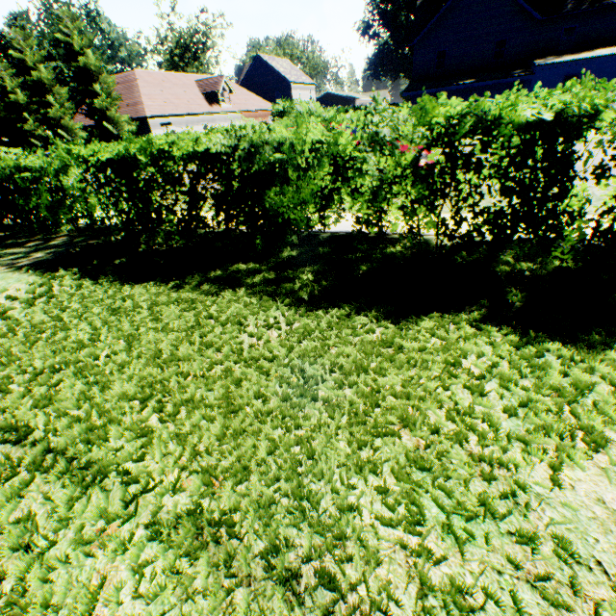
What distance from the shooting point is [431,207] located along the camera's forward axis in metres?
3.69

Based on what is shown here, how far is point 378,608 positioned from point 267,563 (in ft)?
1.77

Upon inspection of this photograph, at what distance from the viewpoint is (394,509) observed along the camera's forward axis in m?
1.62

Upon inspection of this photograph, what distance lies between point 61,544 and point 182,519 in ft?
2.22

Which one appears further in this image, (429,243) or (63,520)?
(429,243)

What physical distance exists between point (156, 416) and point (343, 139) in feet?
14.0

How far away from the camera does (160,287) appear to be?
4.23 m

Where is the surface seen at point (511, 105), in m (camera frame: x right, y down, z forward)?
(1.94, -1.93, 2.93)

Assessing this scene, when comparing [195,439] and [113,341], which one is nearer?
[195,439]

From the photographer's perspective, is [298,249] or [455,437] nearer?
[455,437]

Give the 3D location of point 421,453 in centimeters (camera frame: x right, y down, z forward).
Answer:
(70, 90, 190)

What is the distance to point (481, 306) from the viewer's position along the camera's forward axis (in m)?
3.10

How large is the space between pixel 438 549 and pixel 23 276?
703 cm

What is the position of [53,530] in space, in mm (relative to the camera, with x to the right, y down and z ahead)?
(-1418, 1241, 1716)

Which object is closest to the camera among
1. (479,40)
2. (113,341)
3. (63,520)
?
(63,520)

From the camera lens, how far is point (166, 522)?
5.39ft

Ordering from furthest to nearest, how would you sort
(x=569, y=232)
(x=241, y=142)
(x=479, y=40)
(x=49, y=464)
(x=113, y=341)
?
(x=479, y=40)
(x=241, y=142)
(x=569, y=232)
(x=113, y=341)
(x=49, y=464)

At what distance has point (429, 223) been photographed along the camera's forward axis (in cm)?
479

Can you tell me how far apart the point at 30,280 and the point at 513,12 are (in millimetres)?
39972

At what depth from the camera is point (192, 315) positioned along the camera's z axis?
3.52 metres

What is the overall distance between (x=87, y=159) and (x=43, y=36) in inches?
1691

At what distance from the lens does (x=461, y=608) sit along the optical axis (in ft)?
4.21

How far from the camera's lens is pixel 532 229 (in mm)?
3432
